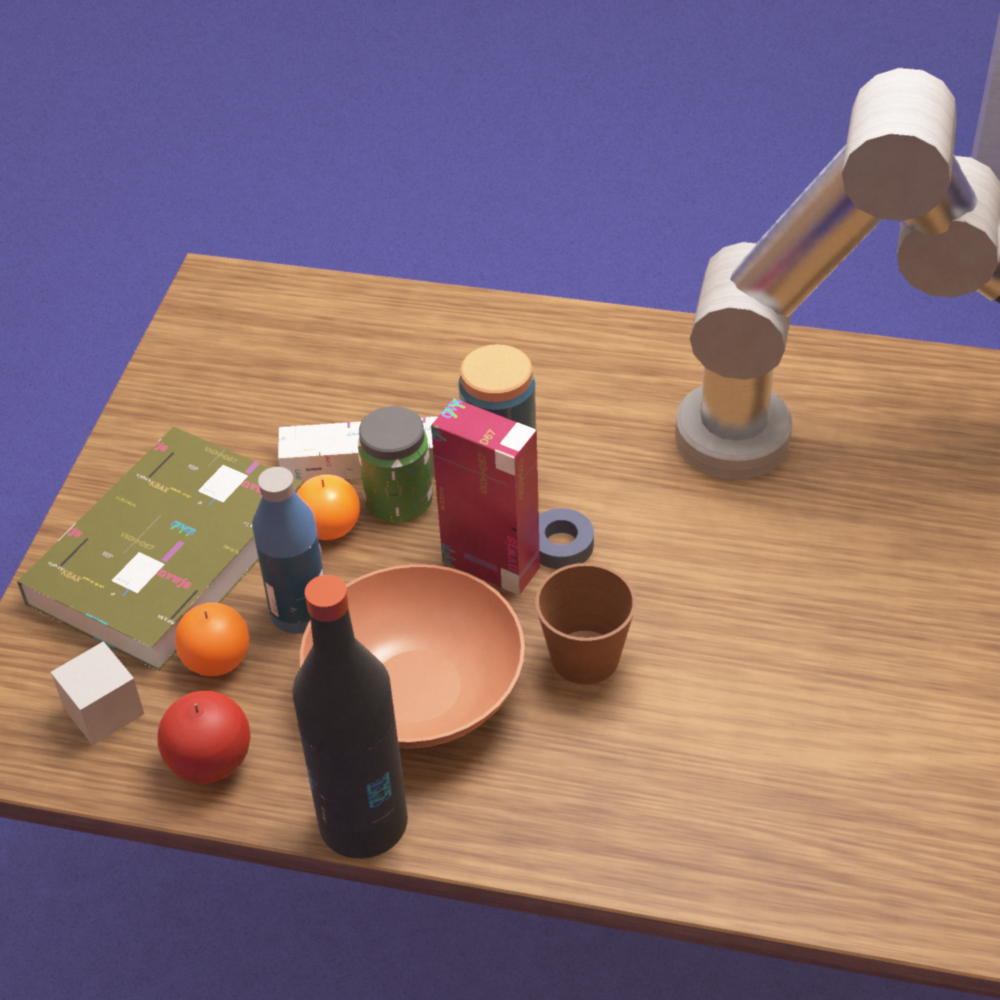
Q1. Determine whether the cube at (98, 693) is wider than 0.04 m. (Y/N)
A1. Y

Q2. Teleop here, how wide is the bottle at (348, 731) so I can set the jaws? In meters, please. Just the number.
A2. 0.07

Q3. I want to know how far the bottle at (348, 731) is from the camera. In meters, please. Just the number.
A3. 1.32

